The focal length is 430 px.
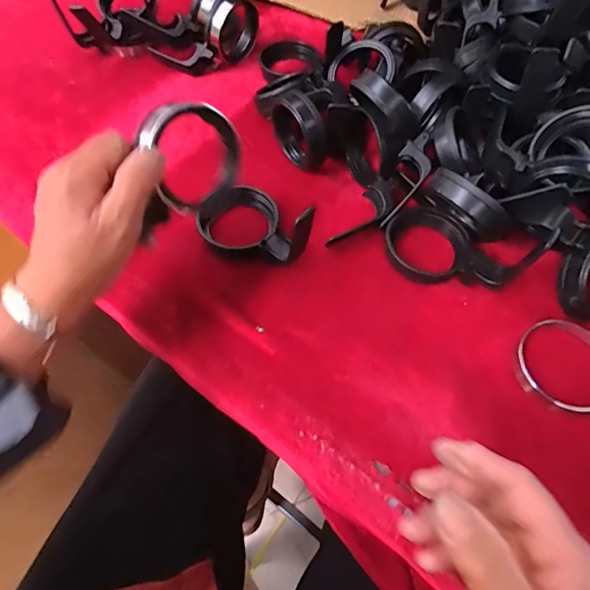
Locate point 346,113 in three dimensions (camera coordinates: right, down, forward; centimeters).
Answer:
(5.0, -17.6, 41.8)

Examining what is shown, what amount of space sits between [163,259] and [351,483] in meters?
0.222

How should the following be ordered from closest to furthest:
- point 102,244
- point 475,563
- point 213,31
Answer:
point 475,563
point 102,244
point 213,31

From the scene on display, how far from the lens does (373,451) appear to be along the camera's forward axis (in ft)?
0.968

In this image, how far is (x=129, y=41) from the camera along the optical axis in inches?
20.51

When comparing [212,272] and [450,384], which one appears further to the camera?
[212,272]

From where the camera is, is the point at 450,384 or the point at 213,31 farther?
the point at 213,31

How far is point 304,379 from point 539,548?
0.559 ft

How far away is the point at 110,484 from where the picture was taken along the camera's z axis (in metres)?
0.363

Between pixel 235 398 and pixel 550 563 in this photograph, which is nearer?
pixel 550 563

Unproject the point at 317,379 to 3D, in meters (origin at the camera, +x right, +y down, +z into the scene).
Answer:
(0.017, 0.063, 0.318)

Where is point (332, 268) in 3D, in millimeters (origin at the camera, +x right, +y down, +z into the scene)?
(32, -23, 364)

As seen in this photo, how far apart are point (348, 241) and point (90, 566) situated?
334mm

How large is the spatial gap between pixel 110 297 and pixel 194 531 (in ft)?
0.691

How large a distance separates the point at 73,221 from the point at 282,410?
0.180m

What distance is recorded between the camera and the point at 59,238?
0.778ft

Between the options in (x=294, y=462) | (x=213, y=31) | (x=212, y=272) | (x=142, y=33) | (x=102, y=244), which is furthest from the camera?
(x=142, y=33)

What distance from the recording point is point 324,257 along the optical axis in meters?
0.369

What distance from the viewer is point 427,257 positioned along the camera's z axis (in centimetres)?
39.1

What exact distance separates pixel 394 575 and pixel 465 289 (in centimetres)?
23.7

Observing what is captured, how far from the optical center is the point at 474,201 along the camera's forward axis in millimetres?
326

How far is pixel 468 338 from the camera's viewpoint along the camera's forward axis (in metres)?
0.340

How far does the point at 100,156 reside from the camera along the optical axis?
0.250 m
